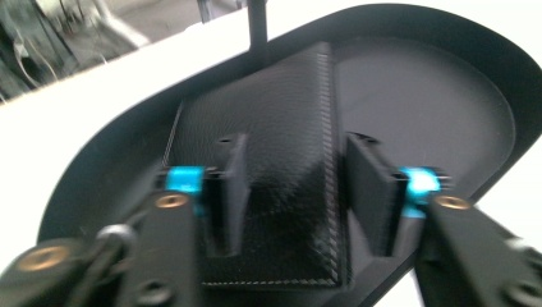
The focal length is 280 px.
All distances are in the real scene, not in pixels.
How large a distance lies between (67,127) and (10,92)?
4.007 ft

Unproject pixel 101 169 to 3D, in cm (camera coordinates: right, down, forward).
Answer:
(-9.6, 0.9, 15.7)

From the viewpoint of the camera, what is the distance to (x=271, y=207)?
108mm

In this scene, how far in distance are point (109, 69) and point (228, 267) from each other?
0.217 meters

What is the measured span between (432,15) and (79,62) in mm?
1536

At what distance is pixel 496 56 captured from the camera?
0.192 meters

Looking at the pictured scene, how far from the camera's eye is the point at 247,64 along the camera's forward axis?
18.7 cm

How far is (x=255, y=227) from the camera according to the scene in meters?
0.108

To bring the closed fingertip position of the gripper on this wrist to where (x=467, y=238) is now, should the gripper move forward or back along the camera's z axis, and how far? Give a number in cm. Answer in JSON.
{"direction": "back", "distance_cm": 5.5}

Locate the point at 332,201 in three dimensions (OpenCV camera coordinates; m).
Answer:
(0.023, 0.017, 0.101)

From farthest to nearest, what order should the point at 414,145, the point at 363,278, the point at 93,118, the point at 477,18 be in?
the point at 477,18 > the point at 93,118 > the point at 414,145 > the point at 363,278

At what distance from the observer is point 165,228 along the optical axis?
0.062 meters

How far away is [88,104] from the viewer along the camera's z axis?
0.210 m

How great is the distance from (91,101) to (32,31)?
51.09 inches

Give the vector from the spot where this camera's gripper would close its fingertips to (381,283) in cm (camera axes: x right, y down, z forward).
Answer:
(4.1, 5.2, 1.4)

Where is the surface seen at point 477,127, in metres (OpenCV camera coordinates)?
(0.136, -0.017, 0.182)

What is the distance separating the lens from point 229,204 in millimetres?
83

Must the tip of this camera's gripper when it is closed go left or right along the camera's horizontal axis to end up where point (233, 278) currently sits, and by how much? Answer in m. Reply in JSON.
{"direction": "left", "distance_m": 0.024}

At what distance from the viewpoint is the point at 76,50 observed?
1358 millimetres

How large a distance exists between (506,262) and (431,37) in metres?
0.218

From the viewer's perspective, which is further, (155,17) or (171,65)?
(155,17)

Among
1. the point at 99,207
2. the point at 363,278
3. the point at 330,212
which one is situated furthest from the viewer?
the point at 99,207

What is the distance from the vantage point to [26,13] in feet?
3.508

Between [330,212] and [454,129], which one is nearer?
[330,212]

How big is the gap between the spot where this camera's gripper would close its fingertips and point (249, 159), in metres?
0.025

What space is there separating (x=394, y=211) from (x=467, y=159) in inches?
5.00

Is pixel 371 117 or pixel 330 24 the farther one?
pixel 330 24
